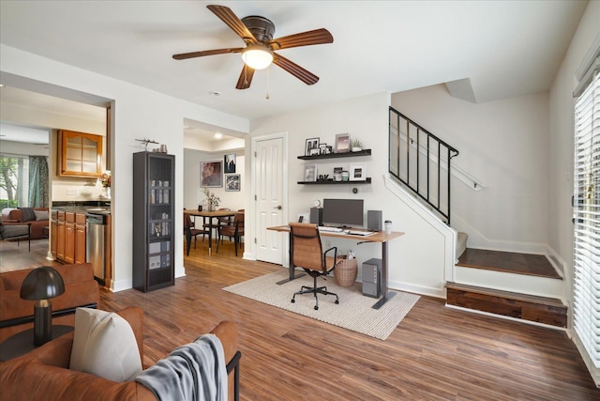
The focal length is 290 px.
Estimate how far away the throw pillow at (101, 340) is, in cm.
99.1
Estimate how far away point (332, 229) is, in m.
3.890
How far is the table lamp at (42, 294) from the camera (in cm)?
131.3
